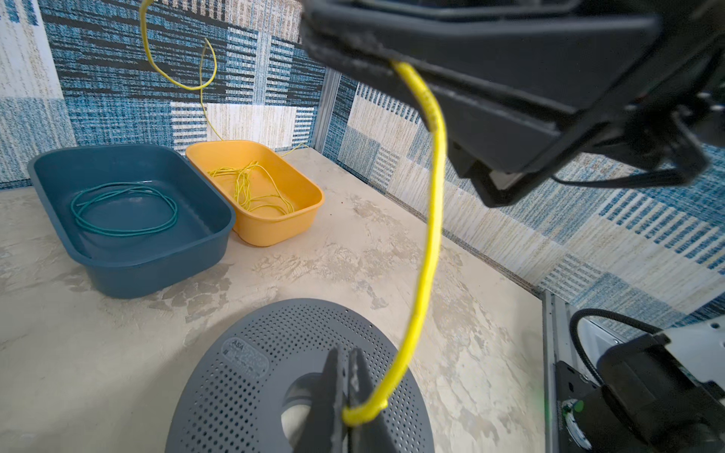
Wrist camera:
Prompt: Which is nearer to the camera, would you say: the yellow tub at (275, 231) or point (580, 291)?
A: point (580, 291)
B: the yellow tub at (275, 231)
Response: B

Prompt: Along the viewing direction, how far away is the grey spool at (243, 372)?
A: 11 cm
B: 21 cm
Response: B

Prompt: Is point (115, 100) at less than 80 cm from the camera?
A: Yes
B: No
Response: A

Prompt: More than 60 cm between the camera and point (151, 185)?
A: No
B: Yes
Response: A

